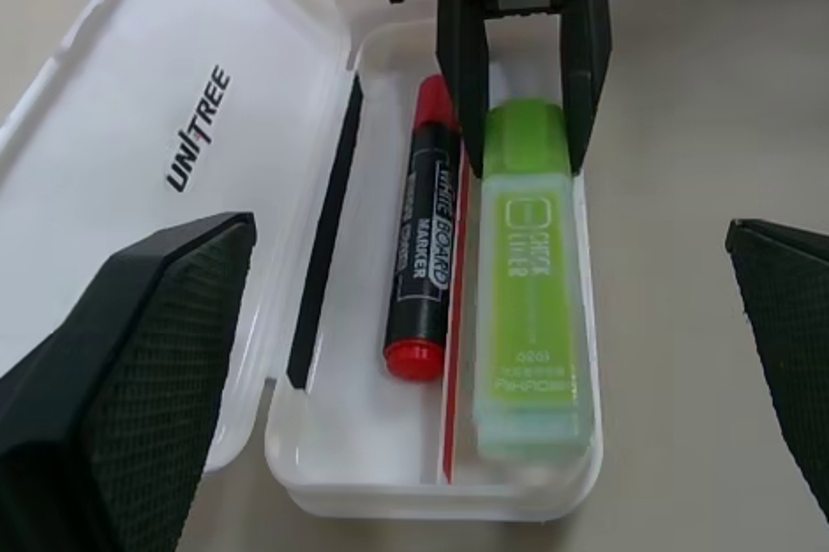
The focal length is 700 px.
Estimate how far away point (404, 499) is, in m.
0.174
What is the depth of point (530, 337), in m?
0.180
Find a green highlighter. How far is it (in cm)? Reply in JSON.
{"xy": [531, 281], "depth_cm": 19.1}
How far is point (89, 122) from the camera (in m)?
0.185
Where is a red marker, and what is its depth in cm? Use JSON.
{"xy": [425, 228], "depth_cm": 22.8}
